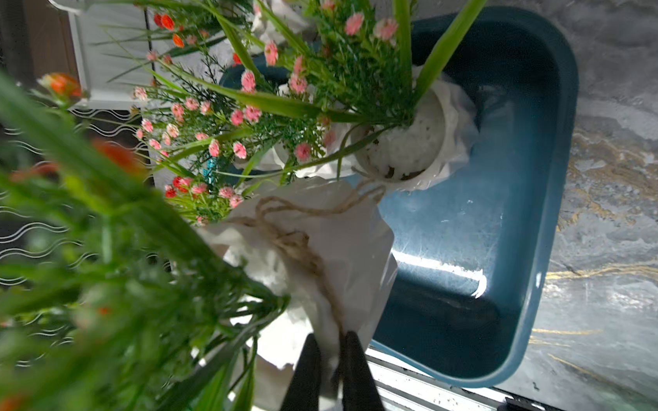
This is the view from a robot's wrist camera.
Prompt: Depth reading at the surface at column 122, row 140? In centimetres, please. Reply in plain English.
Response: The surface at column 122, row 140 appears at a camera distance of 68.4 centimeters.

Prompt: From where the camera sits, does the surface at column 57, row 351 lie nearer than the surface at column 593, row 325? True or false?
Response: True.

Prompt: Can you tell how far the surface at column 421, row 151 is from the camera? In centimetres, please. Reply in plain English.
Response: Looking through the camera, the surface at column 421, row 151 is about 20.6 centimeters away.

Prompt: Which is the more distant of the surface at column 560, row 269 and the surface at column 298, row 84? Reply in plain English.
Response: In this photo, of the surface at column 560, row 269 and the surface at column 298, row 84, the more distant one is the surface at column 560, row 269.

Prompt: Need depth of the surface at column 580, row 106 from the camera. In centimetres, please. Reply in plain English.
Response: In camera coordinates, the surface at column 580, row 106 has a depth of 18.4 centimeters.

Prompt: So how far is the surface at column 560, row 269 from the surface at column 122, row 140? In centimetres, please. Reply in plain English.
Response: The distance of the surface at column 560, row 269 from the surface at column 122, row 140 is about 88.8 centimeters.

